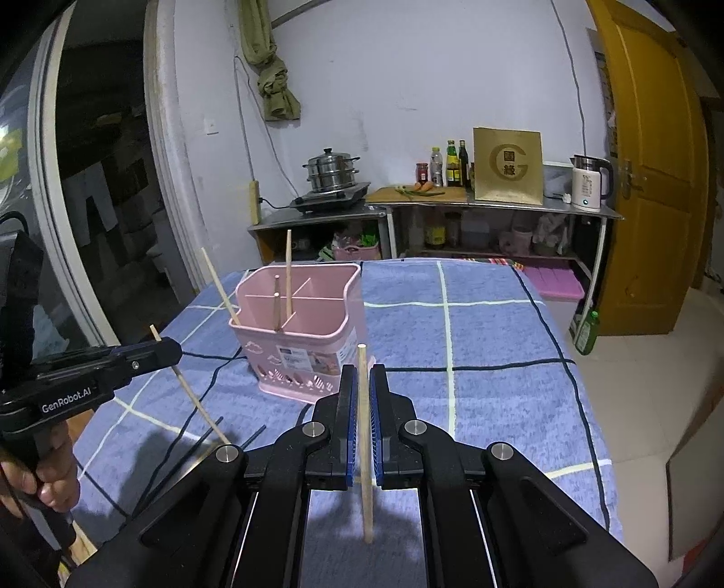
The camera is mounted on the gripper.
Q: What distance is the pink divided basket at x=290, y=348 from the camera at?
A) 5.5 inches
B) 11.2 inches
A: B
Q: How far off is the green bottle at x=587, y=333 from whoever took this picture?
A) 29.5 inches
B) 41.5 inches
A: B
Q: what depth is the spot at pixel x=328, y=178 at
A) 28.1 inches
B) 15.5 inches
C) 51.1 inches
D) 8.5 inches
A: C
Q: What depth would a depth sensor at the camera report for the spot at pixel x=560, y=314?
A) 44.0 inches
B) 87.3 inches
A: A
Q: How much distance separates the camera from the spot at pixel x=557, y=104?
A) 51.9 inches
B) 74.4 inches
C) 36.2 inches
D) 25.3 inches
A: C
